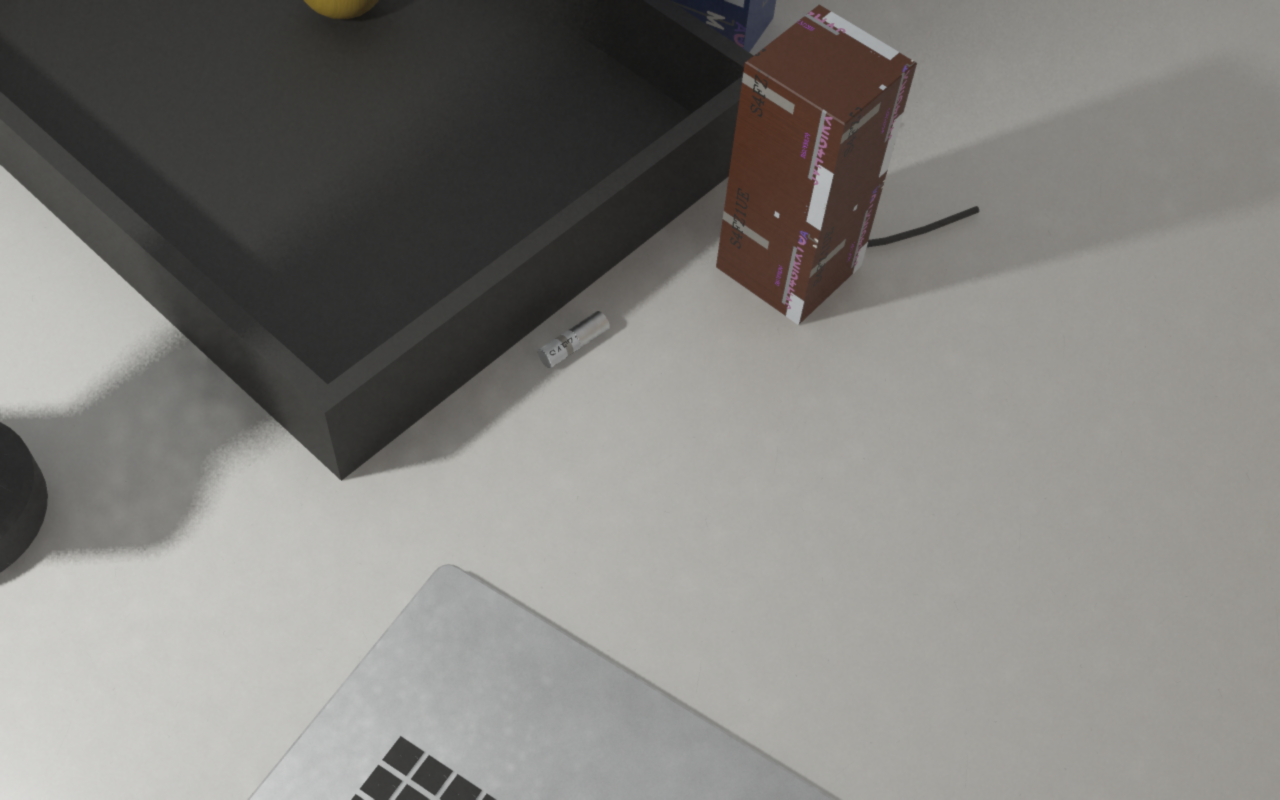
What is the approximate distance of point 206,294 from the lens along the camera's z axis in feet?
2.776

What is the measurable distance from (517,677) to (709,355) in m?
0.260

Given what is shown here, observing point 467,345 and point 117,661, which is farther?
point 467,345

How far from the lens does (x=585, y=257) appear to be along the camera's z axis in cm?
92.9

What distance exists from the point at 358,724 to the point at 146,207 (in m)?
0.417

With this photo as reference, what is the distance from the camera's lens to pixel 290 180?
3.267 ft

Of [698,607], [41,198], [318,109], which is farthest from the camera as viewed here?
[318,109]

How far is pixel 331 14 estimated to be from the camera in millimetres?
1064

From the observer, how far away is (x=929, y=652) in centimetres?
81.9

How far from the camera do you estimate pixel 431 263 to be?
96.0 cm

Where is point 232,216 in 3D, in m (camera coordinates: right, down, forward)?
(-0.280, -0.126, 0.975)

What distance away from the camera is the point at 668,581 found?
0.837 meters

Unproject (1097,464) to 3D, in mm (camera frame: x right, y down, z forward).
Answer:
(290, 41, 898)

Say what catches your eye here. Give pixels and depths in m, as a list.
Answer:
- battery [573, 339]: 0.917 m

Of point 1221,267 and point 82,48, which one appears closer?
point 1221,267

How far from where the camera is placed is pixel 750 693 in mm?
800

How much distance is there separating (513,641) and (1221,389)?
1.628 ft

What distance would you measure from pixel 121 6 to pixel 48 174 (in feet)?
0.760
